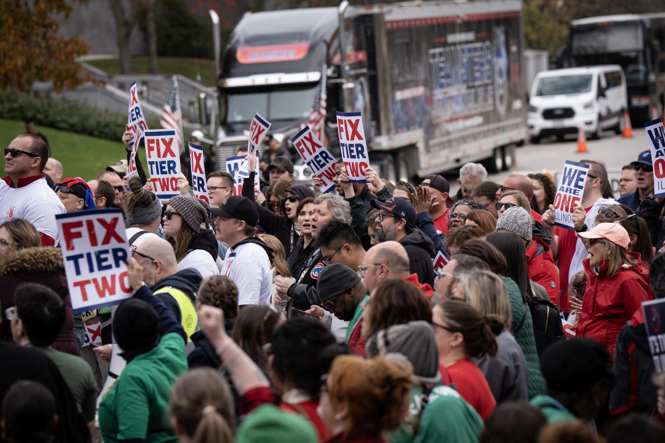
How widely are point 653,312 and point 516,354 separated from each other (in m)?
0.85

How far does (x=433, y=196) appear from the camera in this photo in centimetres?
1733

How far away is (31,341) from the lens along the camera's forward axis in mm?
8289

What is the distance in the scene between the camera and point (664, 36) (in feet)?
261

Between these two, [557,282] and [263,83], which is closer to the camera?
[557,282]

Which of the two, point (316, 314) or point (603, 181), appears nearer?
point (316, 314)

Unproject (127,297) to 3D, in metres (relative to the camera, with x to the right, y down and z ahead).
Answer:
(-1.16, 0.43, 9.32)

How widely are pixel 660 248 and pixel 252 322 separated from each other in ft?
23.3

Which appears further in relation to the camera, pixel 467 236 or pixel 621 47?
pixel 621 47

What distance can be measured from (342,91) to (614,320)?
23.7 m

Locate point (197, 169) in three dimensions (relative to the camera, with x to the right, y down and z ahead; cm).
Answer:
(-145, -55, 1753)

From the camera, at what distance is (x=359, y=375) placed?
20.9ft

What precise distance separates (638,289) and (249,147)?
770 centimetres

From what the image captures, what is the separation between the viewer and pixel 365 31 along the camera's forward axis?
3641 centimetres

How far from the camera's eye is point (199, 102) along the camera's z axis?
35969 millimetres

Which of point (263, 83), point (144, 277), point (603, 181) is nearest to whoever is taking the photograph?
point (144, 277)

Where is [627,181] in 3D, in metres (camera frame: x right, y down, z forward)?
(3.45, -0.47, 19.17)

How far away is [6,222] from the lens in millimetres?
11328

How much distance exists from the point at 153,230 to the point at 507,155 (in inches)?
1475

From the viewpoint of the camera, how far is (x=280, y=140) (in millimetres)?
32844

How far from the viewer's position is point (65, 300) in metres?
10.5

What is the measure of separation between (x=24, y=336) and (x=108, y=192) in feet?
25.4

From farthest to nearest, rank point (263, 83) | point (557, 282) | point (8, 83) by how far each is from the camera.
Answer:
1. point (8, 83)
2. point (263, 83)
3. point (557, 282)
